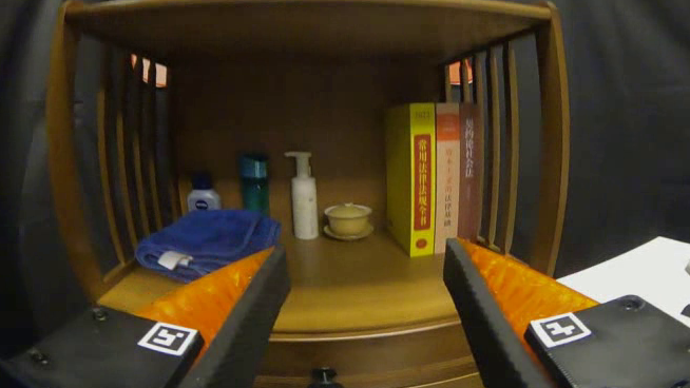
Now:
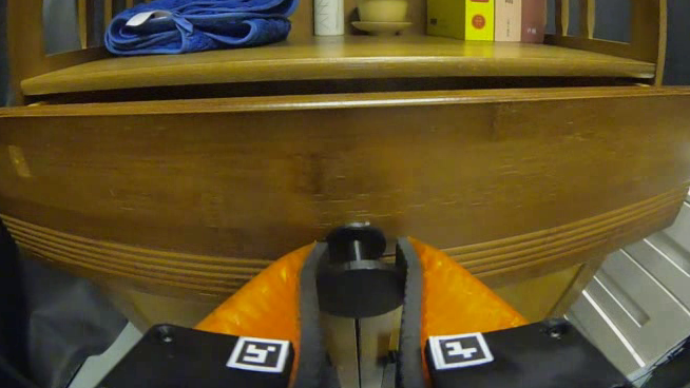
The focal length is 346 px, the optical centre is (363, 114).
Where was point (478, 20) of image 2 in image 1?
[421, 242]
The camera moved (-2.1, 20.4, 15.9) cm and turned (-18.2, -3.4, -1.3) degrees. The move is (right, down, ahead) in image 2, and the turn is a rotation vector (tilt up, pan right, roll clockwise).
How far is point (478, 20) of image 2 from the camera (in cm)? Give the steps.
Match in image 1: (421, 242)
Lens distortion: too large to triangulate
Depth ≈ 40.5 cm
